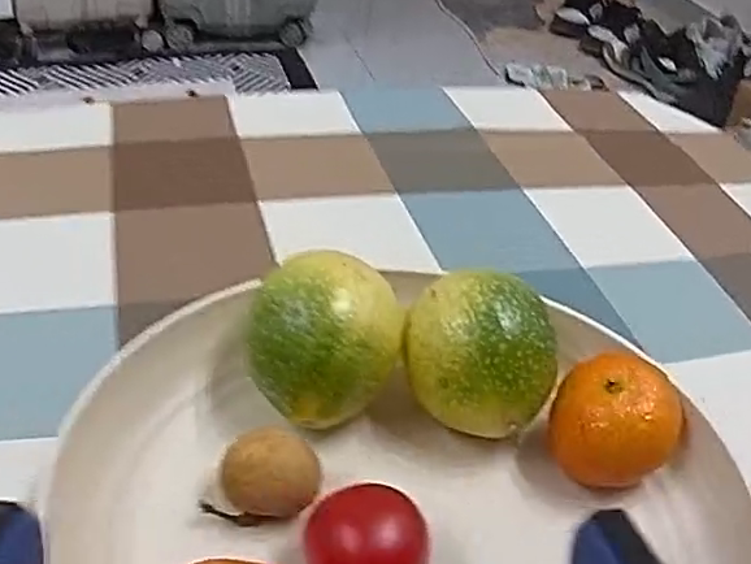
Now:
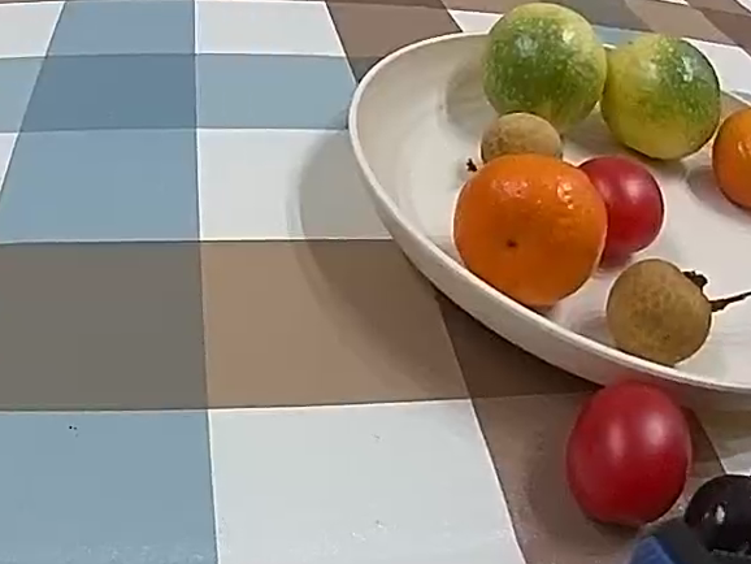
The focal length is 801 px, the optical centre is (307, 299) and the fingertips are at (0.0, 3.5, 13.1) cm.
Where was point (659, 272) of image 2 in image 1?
out of view
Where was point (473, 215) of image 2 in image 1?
out of view
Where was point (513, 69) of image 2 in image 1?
[267, 357]
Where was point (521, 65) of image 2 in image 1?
[275, 352]
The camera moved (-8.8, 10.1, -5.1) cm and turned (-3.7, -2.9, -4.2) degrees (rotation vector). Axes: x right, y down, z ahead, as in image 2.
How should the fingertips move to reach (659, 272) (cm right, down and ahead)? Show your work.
Same point in image 1: out of view, so can't triangulate
Depth ~ 23.8 cm
Right of the camera ~ 11.2 cm
Down from the camera ~ -0.9 cm
From the fingertips = (right, down, depth) - fingertips = (11.2, -0.9, 23.8) - (0.0, 3.5, 13.1) = (11.2, -4.4, 10.7) cm
Would closing now pinch that exact spot? no
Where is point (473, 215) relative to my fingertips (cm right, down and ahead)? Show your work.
Same point in image 1: out of view, so can't triangulate
Depth ~ 25.4 cm
Right of the camera = (x - centre x) * depth / focal length = (473 - 307) * 25.4 / 801 = 5.3 cm
Down from the camera = (y - centre y) * depth / focal length = (215 - 299) * 25.4 / 801 = -2.7 cm
From the fingertips = (right, down, depth) - fingertips = (5.3, -2.7, 25.4) - (0.0, 3.5, 13.1) = (5.3, -6.2, 12.3) cm
Would closing now pinch that exact spot? no
